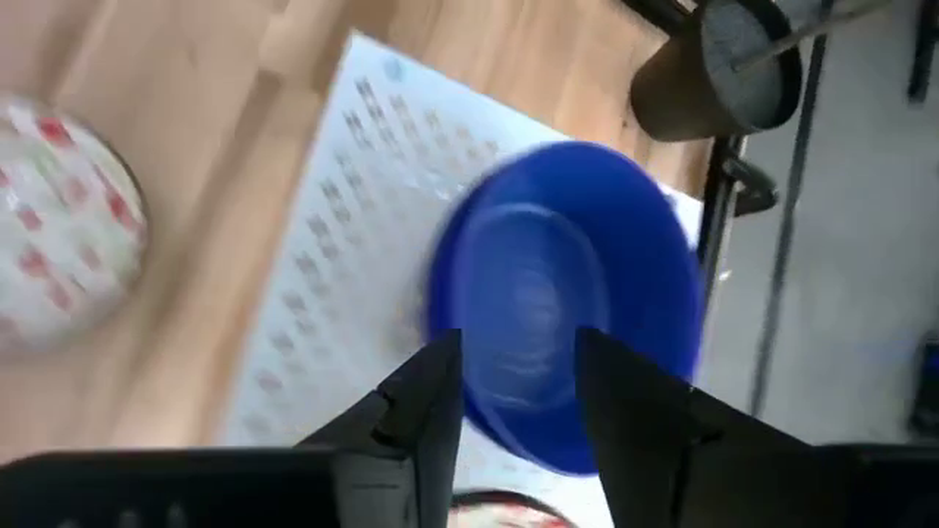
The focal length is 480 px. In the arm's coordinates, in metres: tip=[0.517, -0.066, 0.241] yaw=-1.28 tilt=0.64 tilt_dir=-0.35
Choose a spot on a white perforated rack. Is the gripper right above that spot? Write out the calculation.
White perforated rack: at (415, 137)
Going straight down, the gripper lands at: (400, 339)
Offset right in the image ~ 0.003 m
Offset up in the image ~ 0.091 m
Image right, in the arm's axes = (cos(yaw), sin(yaw)) = (cos(-1.28), sin(-1.28)) = (0.287, -0.958)
Image up, in the arm's axes = (-sin(yaw), cos(yaw)) = (0.958, 0.287)
Move = offset right * image right + offset up * image up = 0.003 * (0.287, -0.958) + 0.091 * (0.958, 0.287) = (0.088, 0.023) m
Target = tip + move = (0.517, -0.066) + (0.088, 0.023) = (0.605, -0.043) m
Distance to move = sqrt(0.088**2 + 0.023**2) = 0.091 m
Lined up (within 0.02 m)? 0.091 >= 0.02, so no
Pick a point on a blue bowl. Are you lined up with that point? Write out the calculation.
Blue bowl: at (562, 257)
Going straight down, the gripper lands at: (400, 339)
Offset right in the image ~ 0.074 m
Offset up in the image ~ 0.038 m
Image right, in the arm's axes = (cos(yaw), sin(yaw)) = (cos(-1.28), sin(-1.28)) = (0.287, -0.958)
Image up, in the arm's axes = (-sin(yaw), cos(yaw)) = (0.958, 0.287)
Move = offset right * image right + offset up * image up = 0.074 * (0.287, -0.958) + 0.038 * (0.958, 0.287) = (0.058, -0.060) m
Target = tip + move = (0.517, -0.066) + (0.058, -0.060) = (0.575, -0.126) m
Distance to move = sqrt(0.058**2 + (-0.060)**2) = 0.083 m
Lined up (within 0.02 m)? 0.083 >= 0.02, so no
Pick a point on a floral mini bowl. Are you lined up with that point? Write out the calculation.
Floral mini bowl: at (74, 222)
Going straight down, the gripper lands at: (400, 339)
Offset right in the image ~ -0.160 m
Offset up in the image ~ 0.063 m
Image right, in the arm's axes = (cos(yaw), sin(yaw)) = (cos(-1.28), sin(-1.28)) = (0.287, -0.958)
Image up, in the arm's axes = (-sin(yaw), cos(yaw)) = (0.958, 0.287)
Move = offset right * image right + offset up * image up = -0.160 * (0.287, -0.958) + 0.063 * (0.958, 0.287) = (0.014, 0.171) m
Target = tip + move = (0.517, -0.066) + (0.014, 0.171) = (0.531, 0.105) m
Distance to move = sqrt(0.014**2 + 0.171**2) = 0.172 m
Lined up (within 0.02 m)? 0.172 >= 0.02, so no
